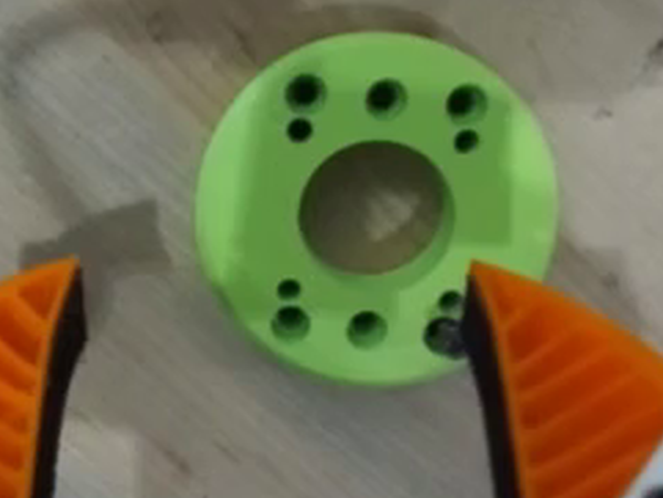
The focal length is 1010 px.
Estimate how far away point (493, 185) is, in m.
0.246
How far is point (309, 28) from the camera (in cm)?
25.7
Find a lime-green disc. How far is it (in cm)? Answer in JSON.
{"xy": [372, 86], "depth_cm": 24.4}
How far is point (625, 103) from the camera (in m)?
0.261
